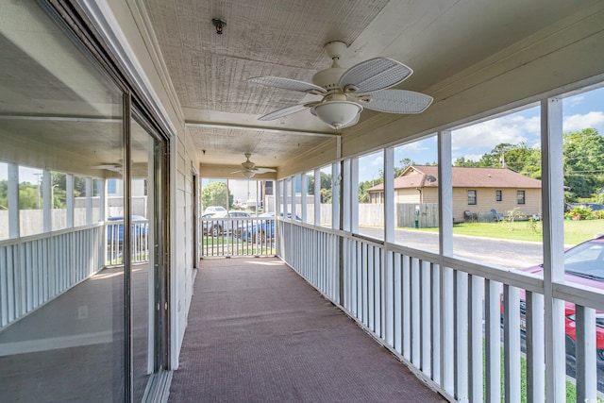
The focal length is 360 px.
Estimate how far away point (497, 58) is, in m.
2.807
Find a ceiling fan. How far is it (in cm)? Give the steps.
Location: (350, 91)
Edge pixels: (248, 79), (429, 96)
Span in pixels = √((429 − 248)² + (96 − 79)²) = 182 px
Real span ≈ 126.5 cm
Distance from the camera = focal length × real span ÷ span in pixels = 360 × 126.5 ÷ 182 = 250.2 cm
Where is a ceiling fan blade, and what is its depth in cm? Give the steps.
Location: (289, 84)
Edge pixels: (248, 78), (326, 91)
Span in pixels = √((326 − 248)² + (91 − 78)²) = 79 px
Real span ≈ 51.8 cm
Distance from the camera = focal length × real span ÷ span in pixels = 360 × 51.8 ÷ 79 = 236.1 cm
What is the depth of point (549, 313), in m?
2.495
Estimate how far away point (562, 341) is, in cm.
247.1
